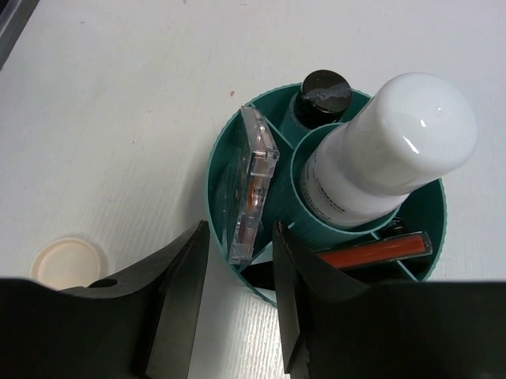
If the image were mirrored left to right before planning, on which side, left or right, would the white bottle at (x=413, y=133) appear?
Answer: Left.
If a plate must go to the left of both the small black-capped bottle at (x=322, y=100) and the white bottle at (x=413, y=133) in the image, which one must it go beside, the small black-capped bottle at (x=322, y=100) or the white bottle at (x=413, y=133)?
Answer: The small black-capped bottle.
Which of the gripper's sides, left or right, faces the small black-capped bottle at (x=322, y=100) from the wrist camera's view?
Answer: Right.
